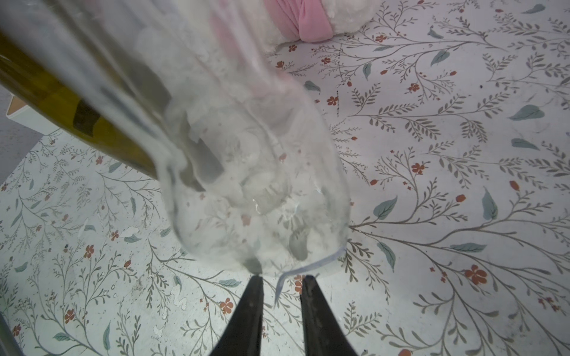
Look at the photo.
the white plush rabbit depth along approach from the gripper tips	31.1 cm
